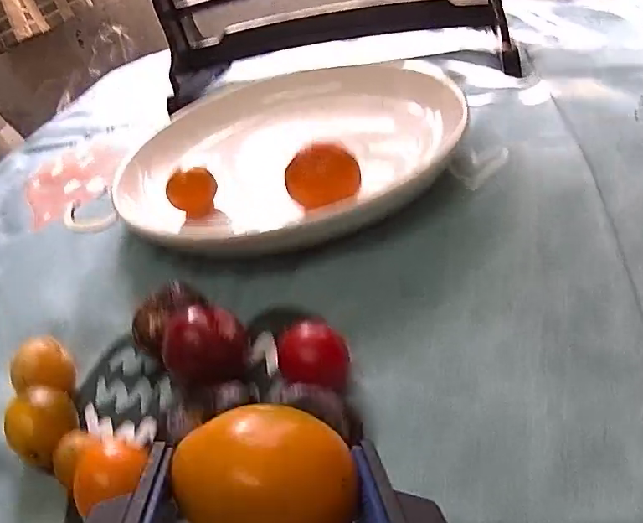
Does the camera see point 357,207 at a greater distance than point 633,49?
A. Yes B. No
B.
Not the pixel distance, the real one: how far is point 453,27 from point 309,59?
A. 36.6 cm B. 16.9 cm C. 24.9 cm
B.
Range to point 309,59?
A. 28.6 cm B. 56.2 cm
B.
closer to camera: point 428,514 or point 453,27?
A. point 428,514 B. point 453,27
A.
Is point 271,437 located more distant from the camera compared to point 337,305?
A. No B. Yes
A.
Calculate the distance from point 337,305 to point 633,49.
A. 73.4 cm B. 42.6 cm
B.
